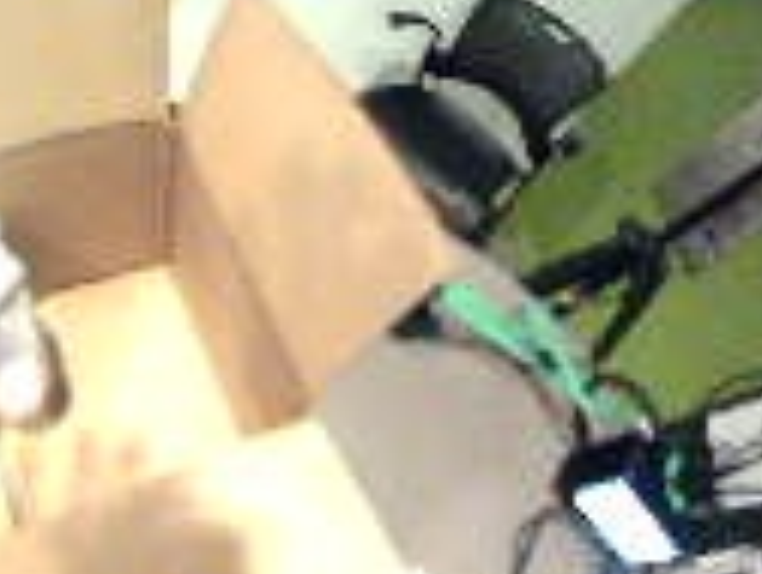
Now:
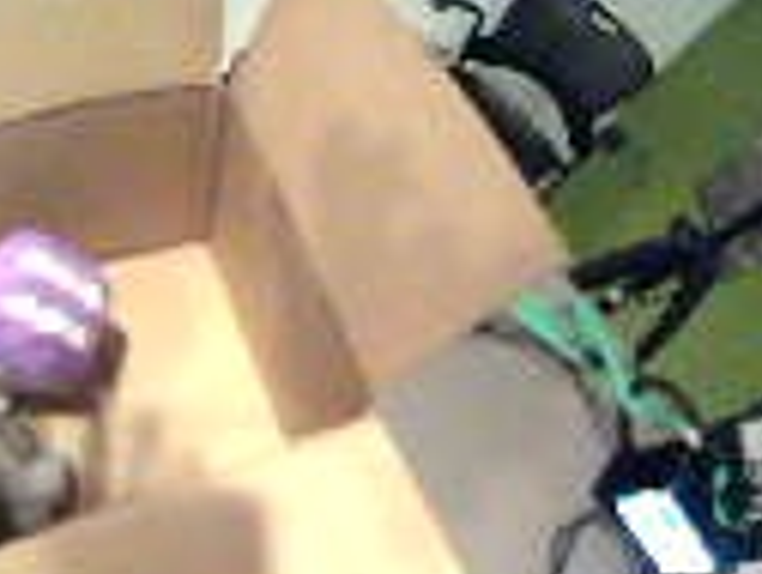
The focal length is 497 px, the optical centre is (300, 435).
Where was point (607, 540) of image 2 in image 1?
[571, 534]
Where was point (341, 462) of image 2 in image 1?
[285, 456]
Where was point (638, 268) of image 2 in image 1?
[594, 270]
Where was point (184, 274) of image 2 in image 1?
[146, 296]
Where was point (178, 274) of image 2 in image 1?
[141, 296]
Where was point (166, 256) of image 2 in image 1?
[129, 280]
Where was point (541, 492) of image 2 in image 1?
[502, 492]
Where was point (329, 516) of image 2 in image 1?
[273, 507]
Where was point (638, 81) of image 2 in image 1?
[591, 87]
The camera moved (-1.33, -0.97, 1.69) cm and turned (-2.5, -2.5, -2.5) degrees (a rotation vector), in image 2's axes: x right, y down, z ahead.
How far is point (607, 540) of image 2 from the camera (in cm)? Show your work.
In image 1: (571, 534)
Lens distortion: too large to triangulate
Estimated depth ≈ 39.5 cm
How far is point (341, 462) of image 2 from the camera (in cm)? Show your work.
In image 1: (285, 456)
Lens distortion: small
Corrected for the turn = (285, 456) rotated by (2.5, 2.5, 2.5) degrees = (306, 434)
Disparity in x = 306 − 341 = -35 px
Pixels from centre = 306 − 300 = 6 px
Depth = (focal length × move right − pixels from centre × move ahead) / disparity = (497 × (-1.33) − 6 × 1.69) / (-35) = (-661.01 − 10.14) / (-35) = -671.15 / (-35) = 19.2 cm
